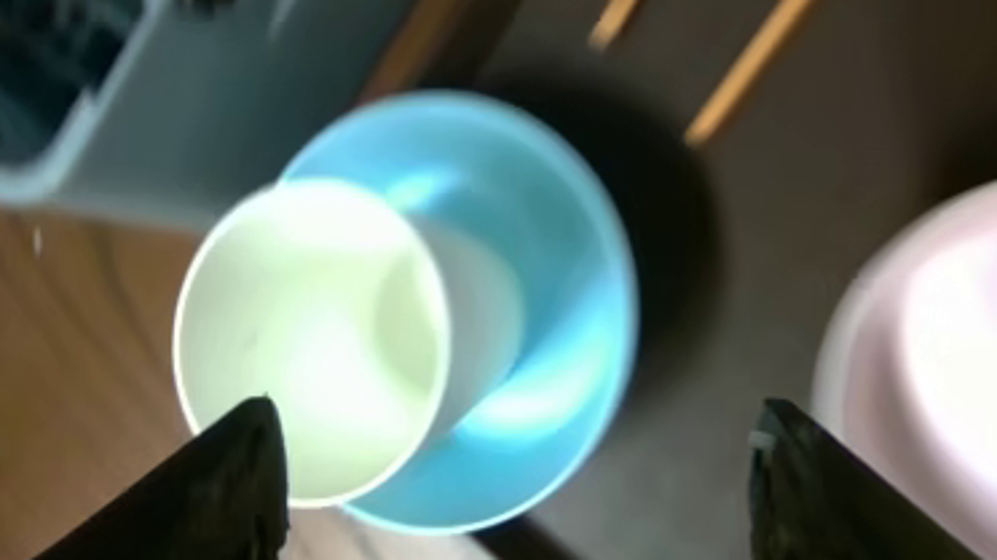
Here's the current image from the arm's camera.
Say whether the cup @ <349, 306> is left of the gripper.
Yep.
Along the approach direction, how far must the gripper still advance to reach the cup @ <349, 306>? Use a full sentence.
Along where the gripper points, the separation between its tips and the cup @ <349, 306> is 10.1 cm.
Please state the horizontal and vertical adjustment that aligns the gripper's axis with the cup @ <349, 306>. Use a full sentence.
To line the gripper up with the cup @ <349, 306> in its own frame, it should move 3.8 cm to the left and 4.7 cm down.
